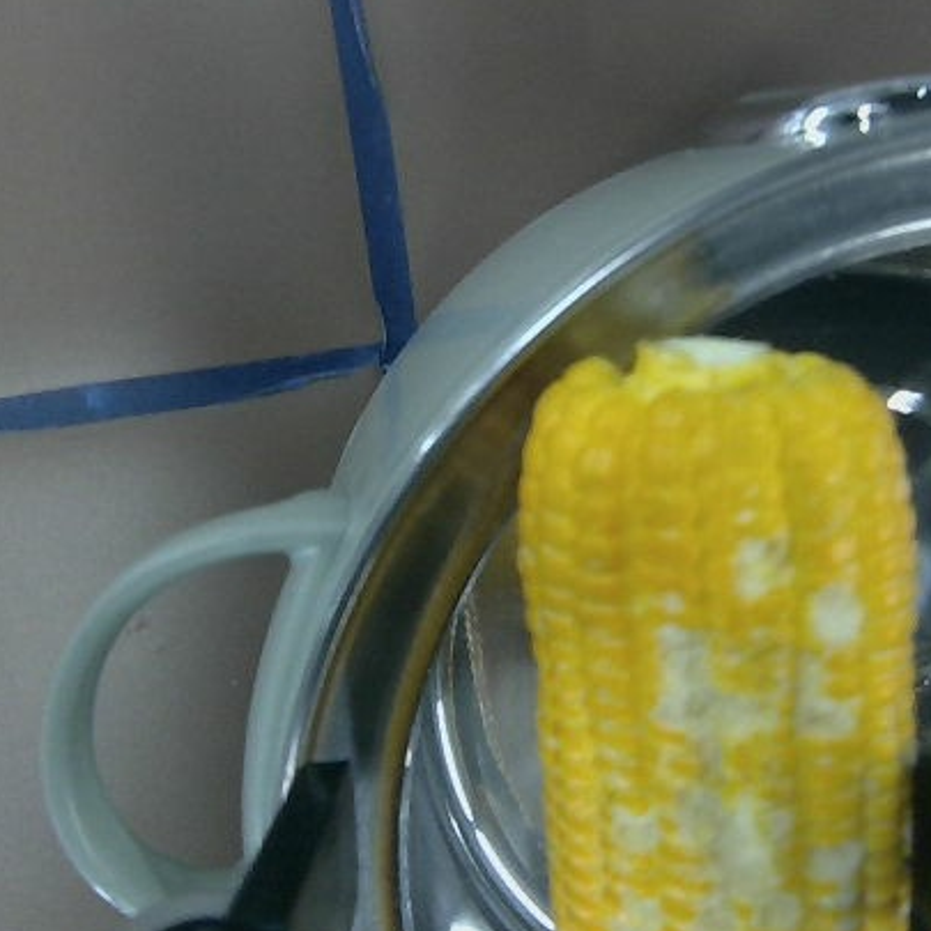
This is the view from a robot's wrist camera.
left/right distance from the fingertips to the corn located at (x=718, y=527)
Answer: 1.0 cm right
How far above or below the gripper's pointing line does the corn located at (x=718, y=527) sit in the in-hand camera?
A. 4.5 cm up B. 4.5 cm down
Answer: A. 4.5 cm up
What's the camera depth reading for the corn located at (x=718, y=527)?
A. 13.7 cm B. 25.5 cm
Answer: A. 13.7 cm
